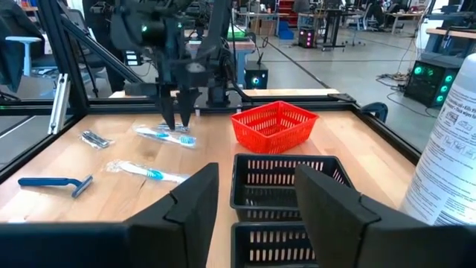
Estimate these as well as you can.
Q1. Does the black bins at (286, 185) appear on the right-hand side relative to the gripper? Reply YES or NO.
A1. YES

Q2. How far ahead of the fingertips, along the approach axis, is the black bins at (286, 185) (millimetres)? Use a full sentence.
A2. Counting only the direction the gripper points, the black bins at (286, 185) is ahead of the jaw tips by 231 millimetres.

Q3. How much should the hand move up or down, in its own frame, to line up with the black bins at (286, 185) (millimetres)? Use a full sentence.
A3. The gripper's vertical error to the black bins at (286, 185), expressed in its own frame, is 156 millimetres down.

